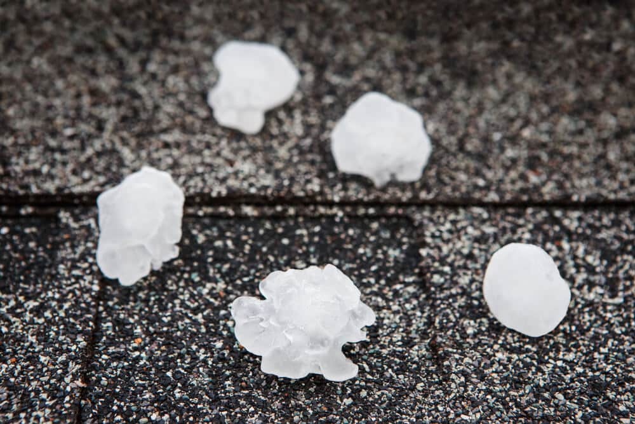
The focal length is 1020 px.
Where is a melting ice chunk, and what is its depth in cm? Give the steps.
Pixel: (303, 323)
Endpoints: (235, 325), (374, 320)
Size in the image = √((374 − 235)² + (325 − 320)²) = 139 px
Actual size ≈ 4.1 cm
Depth = focal length × actual size / size in the image = 1020 × 4.1 / 139 = 30.1 cm
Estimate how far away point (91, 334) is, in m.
0.313
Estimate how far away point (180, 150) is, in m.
0.370
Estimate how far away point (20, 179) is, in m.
0.355
